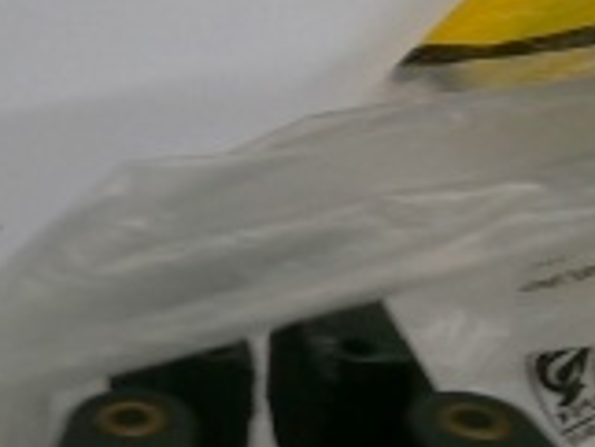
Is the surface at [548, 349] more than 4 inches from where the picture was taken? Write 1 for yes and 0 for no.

1

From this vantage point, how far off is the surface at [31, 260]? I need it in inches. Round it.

It's about 4 inches away.

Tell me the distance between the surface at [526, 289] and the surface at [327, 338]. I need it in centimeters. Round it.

It's about 5 centimeters.

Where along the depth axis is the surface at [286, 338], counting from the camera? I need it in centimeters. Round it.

Estimated at 9 centimeters.

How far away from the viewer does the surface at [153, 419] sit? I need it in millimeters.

It's roughly 71 millimeters from the lens.

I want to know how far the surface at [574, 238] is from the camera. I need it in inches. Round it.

The surface at [574, 238] sits about 5 inches away.

